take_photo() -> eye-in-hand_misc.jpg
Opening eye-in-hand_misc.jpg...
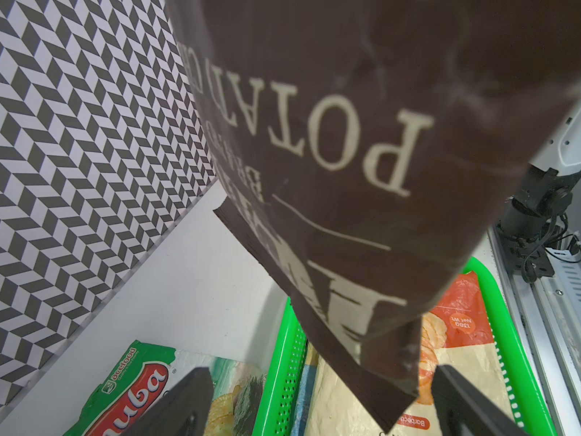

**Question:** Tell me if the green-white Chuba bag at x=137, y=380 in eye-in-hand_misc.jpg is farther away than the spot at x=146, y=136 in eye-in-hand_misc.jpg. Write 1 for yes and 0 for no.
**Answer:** 0

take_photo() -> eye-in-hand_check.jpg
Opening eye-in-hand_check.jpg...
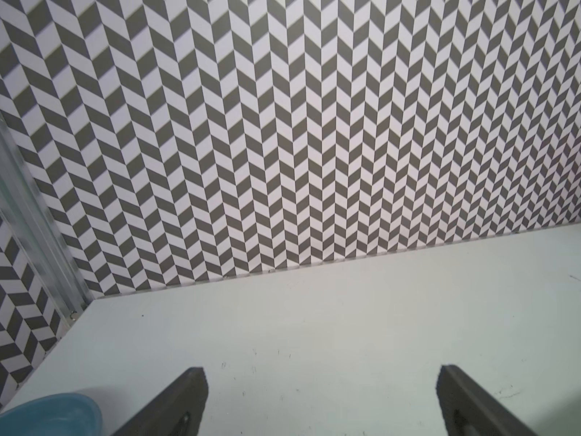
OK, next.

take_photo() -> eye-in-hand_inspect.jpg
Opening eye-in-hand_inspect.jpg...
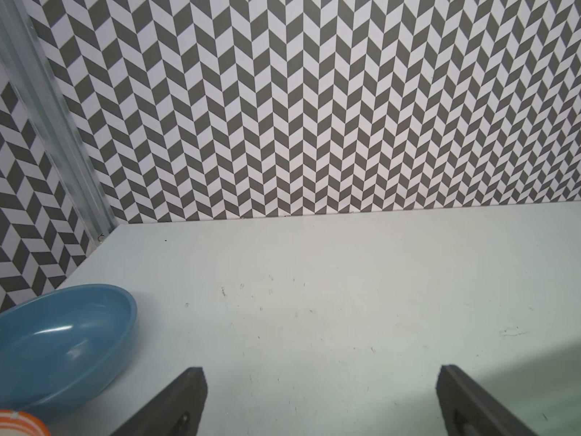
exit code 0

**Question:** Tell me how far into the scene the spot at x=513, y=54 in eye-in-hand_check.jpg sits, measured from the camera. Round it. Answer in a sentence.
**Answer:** Its depth is about 0.41 m.

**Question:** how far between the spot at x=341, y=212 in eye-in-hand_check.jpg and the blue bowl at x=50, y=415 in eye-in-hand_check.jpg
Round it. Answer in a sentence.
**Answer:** They're about 0.43 m apart.

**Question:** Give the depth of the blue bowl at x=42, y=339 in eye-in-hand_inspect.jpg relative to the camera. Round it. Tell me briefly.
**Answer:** Estimated at 0.24 m.

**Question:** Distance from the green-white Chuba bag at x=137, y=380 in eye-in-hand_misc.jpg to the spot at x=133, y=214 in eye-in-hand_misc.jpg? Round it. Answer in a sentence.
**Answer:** My estimate is 0.31 m.

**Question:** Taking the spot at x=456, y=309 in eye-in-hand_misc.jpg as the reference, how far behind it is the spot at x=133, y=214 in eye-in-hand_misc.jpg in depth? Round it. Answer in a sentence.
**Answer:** The spot at x=133, y=214 in eye-in-hand_misc.jpg is 0.26 m farther back.

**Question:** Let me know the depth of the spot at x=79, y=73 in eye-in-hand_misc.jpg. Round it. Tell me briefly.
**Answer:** 0.45 m.

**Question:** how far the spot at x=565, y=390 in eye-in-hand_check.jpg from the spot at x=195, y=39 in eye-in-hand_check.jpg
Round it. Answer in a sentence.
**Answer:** It's about 0.58 m.

